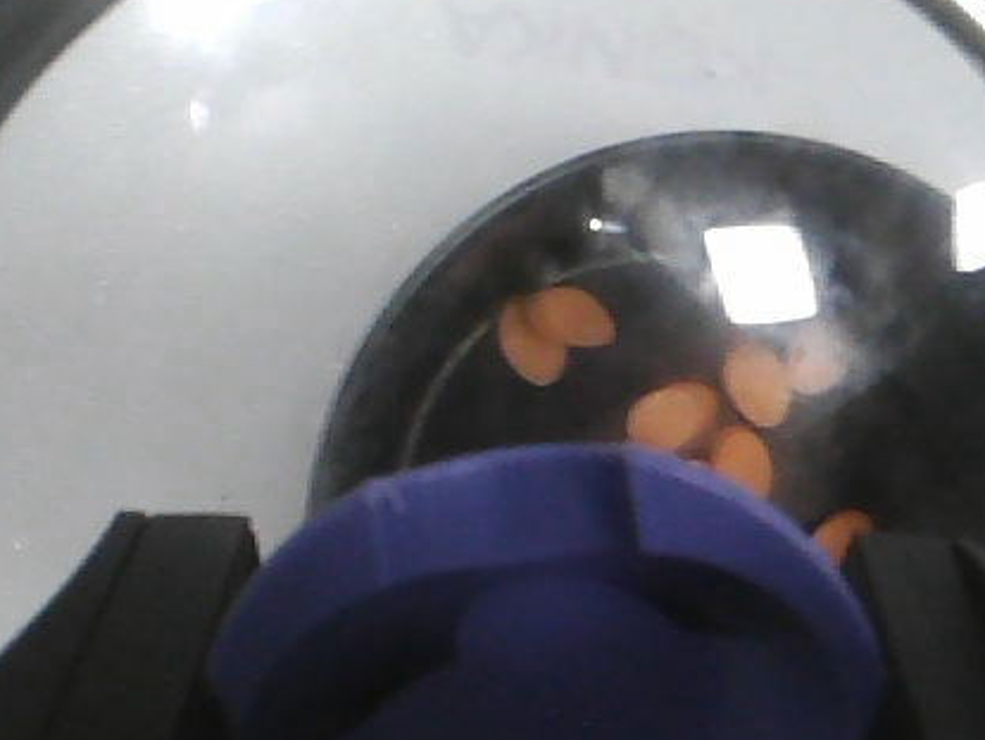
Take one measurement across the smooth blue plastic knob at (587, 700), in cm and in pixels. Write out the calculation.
Real size ≈ 5.1 cm
Endpoints: (222, 700), (876, 700)
Size in pixels = 876 - 222 = 654 px
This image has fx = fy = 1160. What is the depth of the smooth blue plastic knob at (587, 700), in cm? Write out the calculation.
Depth = focal length · real size / size in pixels = 1160 · 5.1 / 654 = 9.0 cm
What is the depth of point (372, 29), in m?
0.34
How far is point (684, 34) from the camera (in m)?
0.34
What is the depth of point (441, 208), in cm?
33.0
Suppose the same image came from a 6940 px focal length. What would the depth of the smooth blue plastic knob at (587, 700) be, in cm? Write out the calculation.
Depth = focal length · real size / size in pixels = 6940 · 5.1 / 654 = 54.1 cm
